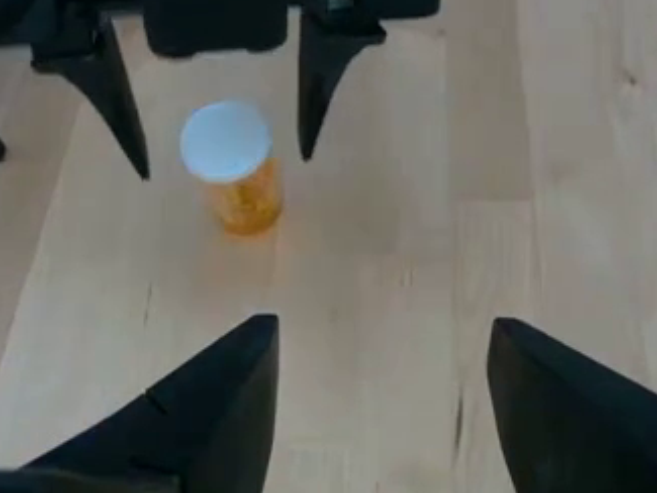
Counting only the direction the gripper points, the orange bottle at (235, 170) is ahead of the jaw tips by 8 in.
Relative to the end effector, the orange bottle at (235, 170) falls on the left.
